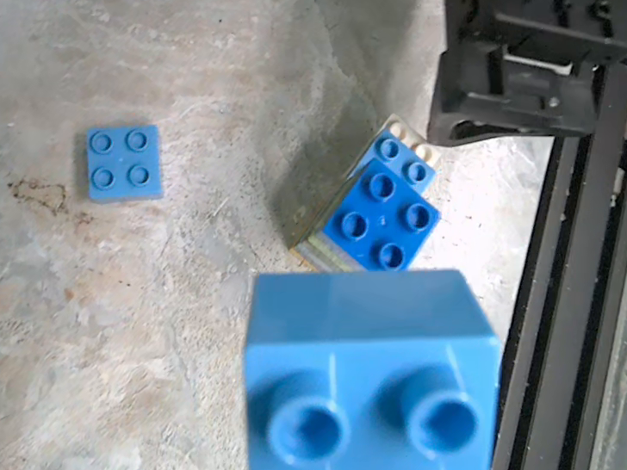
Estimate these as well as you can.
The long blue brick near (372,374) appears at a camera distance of 6.8 centimetres.
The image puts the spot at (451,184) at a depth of 32.3 centimetres.
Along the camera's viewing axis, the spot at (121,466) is 29.3 centimetres out.
